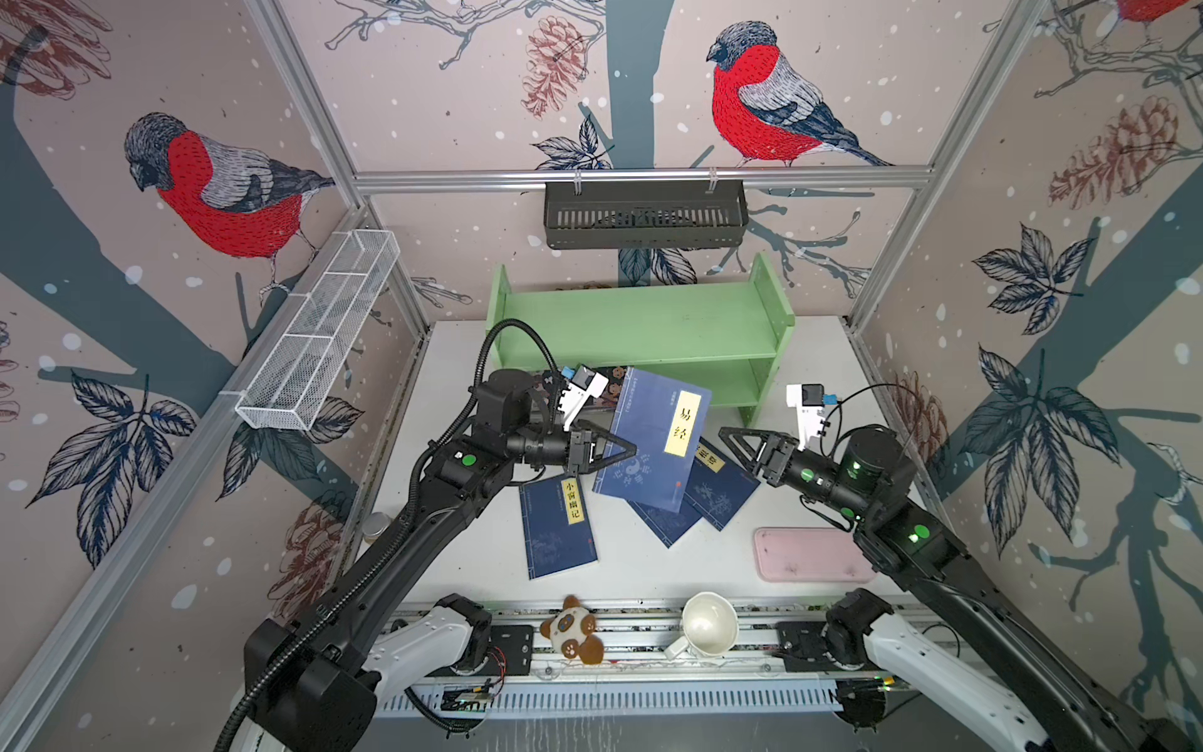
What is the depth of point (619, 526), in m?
0.88
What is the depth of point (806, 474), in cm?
58.7
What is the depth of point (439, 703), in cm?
70.5
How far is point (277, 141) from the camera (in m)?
0.78
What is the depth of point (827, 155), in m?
0.93
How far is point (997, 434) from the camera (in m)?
0.80
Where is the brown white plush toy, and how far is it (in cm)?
(571, 631), 73.4 cm
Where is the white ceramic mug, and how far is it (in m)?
(710, 621), 0.758 m
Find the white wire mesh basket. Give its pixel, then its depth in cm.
(296, 377), 72.5 cm
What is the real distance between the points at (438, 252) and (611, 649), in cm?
92.5
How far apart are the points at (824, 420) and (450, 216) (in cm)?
87.5
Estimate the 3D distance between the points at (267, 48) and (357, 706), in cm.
94.7
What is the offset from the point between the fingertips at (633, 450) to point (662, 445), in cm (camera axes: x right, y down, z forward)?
4.1, -0.7, -0.2
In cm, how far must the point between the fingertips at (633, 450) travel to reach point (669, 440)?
5.3
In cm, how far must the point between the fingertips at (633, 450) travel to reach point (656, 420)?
5.5
